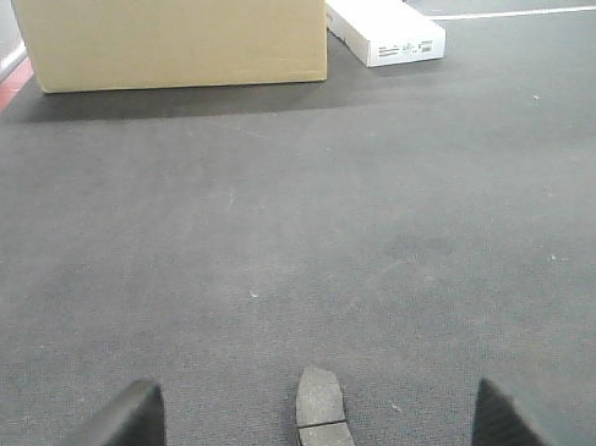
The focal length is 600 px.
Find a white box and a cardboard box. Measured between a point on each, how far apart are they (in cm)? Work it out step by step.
White box: at (383, 31), depth ≈ 102.6 cm
Cardboard box: at (85, 43), depth ≈ 91.2 cm
Gap in the image plane ≈ 46.3 cm
Depth gap = 102.6 - 91.2 = 11.4 cm
Straight-line distance = sqrt(gap in the image plane^2 + depth gap^2) = sqrt(46.3^2 + 11.4^2) = 47.7 cm
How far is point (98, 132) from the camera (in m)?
0.832
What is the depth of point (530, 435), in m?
0.095
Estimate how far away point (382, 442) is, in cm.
39.8
